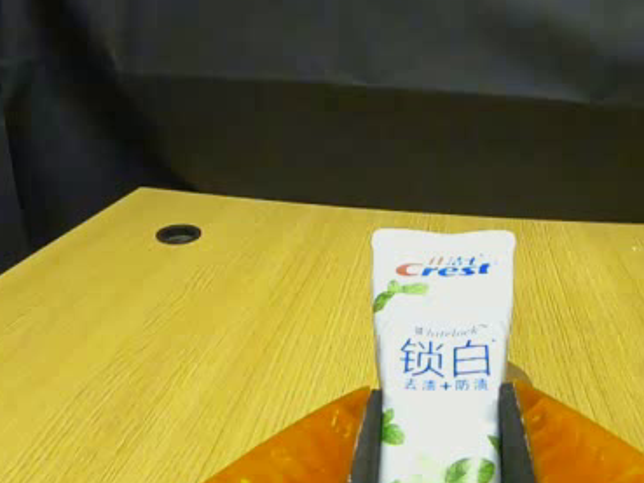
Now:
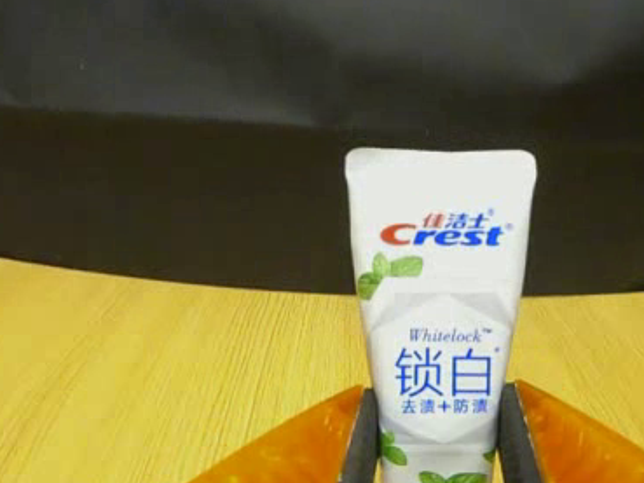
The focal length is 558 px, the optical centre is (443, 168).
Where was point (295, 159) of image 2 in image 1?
[575, 126]
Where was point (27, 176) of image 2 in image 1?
[360, 136]
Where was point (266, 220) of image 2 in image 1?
[544, 168]
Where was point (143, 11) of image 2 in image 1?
[466, 23]
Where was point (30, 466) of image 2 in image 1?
hidden
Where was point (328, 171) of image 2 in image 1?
[590, 133]
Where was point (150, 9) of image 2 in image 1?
[471, 22]
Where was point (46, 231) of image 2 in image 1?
[369, 176]
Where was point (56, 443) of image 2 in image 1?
hidden
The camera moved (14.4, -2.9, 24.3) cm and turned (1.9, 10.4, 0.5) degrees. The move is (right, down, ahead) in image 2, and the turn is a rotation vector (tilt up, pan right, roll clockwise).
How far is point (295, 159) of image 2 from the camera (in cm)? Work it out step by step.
Match in image 1: (575, 126)
Lens distortion: too large to triangulate
Estimated depth ≈ 41.8 cm
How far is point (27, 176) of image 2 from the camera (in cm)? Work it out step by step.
Match in image 1: (360, 136)
Lens distortion: too large to triangulate
Estimated depth ≈ 38.5 cm
